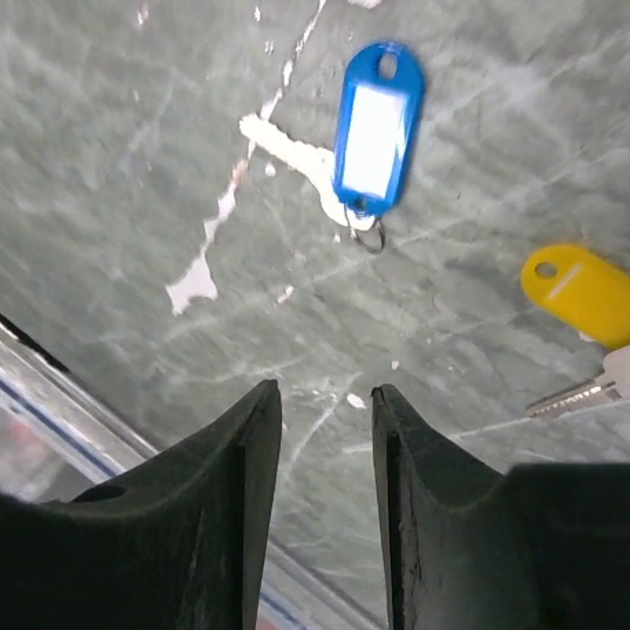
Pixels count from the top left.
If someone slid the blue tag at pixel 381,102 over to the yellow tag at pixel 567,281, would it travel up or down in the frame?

down

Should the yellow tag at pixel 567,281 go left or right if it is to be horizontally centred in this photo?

left

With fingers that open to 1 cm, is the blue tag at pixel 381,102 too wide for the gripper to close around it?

yes

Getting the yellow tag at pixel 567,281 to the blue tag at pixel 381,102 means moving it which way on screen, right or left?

left

